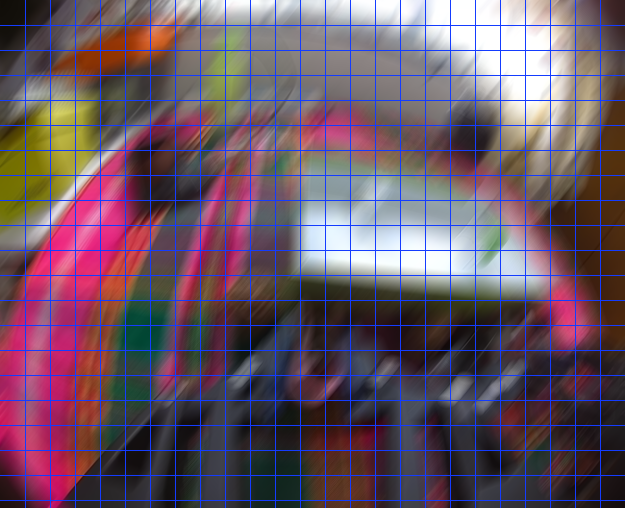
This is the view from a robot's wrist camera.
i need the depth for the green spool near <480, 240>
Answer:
17.4 centimeters
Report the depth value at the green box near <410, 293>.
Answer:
12.2 centimeters
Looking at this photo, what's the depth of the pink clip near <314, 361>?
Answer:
12.0 centimeters
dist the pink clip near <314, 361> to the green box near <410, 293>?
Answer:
6.3 centimeters
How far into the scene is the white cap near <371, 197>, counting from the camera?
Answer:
18.5 centimeters
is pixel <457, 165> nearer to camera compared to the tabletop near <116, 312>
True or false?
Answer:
False
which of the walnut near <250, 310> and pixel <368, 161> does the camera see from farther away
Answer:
Pixel <368, 161>
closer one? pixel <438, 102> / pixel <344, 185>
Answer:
Pixel <344, 185>
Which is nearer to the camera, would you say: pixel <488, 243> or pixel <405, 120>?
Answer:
Pixel <488, 243>
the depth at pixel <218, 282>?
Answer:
14.1 centimeters
